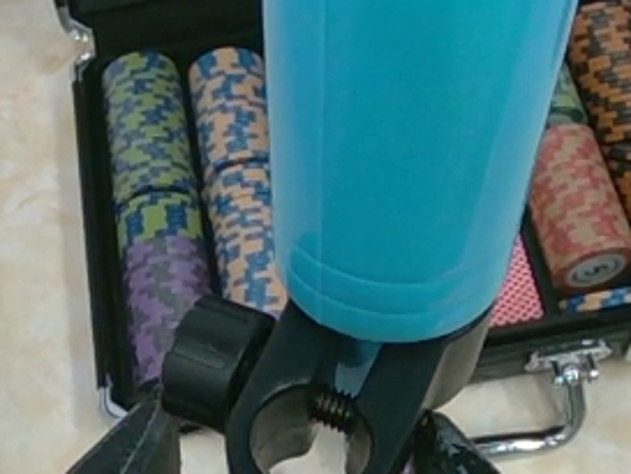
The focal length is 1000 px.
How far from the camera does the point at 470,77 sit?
3.83 inches

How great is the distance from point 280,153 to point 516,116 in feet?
0.088

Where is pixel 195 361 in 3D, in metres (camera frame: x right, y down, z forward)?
(-0.016, 0.017, 0.131)

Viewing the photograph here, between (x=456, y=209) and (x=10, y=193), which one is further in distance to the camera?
(x=10, y=193)

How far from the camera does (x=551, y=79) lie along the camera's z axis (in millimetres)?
107

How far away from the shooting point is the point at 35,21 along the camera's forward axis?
1.902 ft

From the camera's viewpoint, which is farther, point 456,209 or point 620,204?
point 620,204

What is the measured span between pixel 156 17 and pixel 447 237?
0.433 meters

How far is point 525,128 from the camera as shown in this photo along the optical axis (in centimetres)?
10.7

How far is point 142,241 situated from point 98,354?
5.4 centimetres

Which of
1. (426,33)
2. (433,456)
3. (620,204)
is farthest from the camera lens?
(620,204)

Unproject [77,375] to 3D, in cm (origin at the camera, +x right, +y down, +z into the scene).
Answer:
(-11.2, 6.5, 46.2)

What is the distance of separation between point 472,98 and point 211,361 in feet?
0.170

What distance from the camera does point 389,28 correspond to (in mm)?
93

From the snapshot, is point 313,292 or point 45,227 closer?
point 313,292

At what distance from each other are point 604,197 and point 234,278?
6.52 inches

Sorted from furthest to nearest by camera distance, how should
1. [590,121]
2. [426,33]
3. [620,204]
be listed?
1. [590,121]
2. [620,204]
3. [426,33]

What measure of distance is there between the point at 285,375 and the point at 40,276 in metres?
0.386

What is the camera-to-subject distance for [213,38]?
51.7cm

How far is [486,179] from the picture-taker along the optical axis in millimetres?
109

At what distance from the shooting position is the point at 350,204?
4.37 inches

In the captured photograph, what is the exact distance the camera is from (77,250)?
1.629ft

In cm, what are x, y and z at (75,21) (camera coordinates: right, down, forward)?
(-12.2, -10.8, 51.2)
